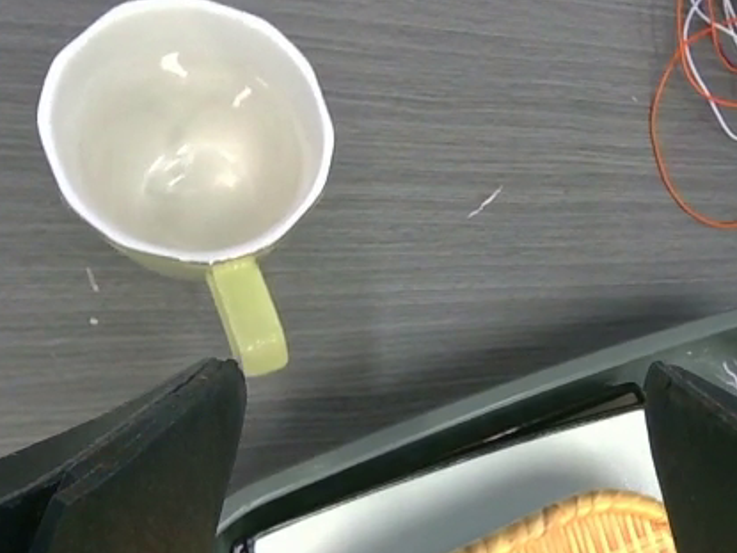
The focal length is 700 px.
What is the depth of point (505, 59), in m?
0.37
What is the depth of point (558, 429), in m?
0.32
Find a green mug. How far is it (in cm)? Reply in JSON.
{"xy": [187, 125], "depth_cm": 29.6}
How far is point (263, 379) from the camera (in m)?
0.32
